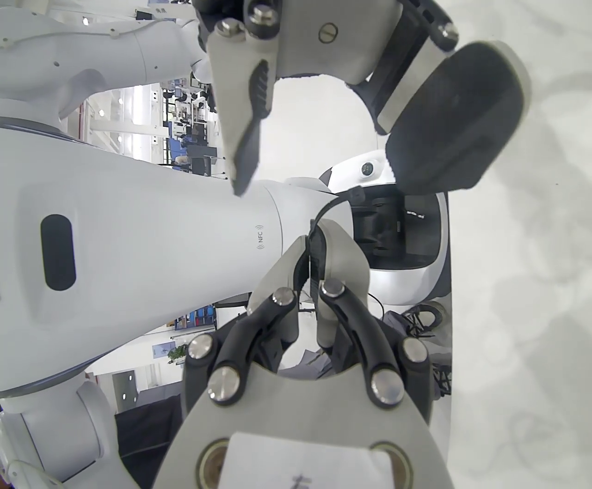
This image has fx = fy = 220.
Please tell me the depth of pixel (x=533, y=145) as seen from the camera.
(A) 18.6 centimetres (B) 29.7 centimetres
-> (A) 18.6 centimetres
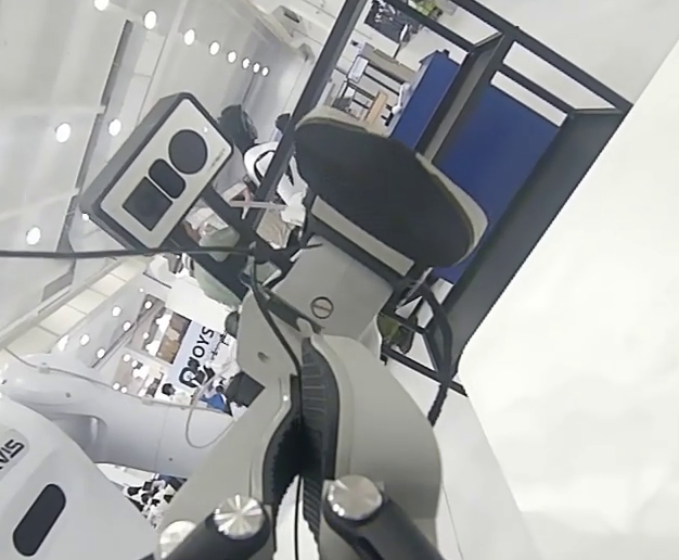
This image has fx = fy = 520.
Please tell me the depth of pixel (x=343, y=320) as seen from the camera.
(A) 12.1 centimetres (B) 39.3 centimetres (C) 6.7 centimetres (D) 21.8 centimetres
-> (D) 21.8 centimetres
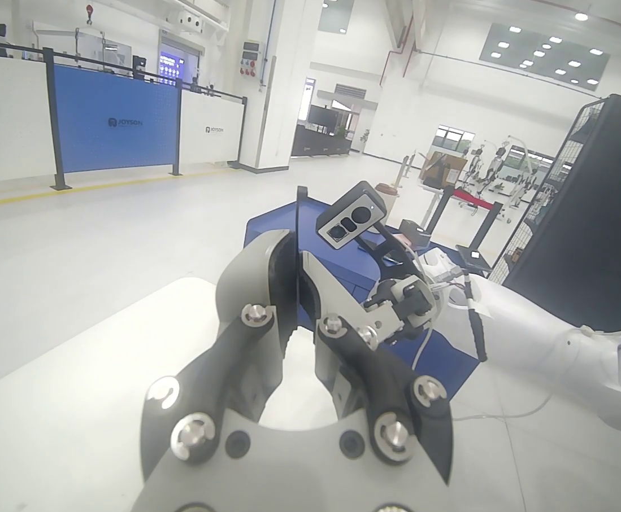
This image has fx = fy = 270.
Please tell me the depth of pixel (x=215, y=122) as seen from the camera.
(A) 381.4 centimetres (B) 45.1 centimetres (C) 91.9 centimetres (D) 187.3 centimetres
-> (A) 381.4 centimetres
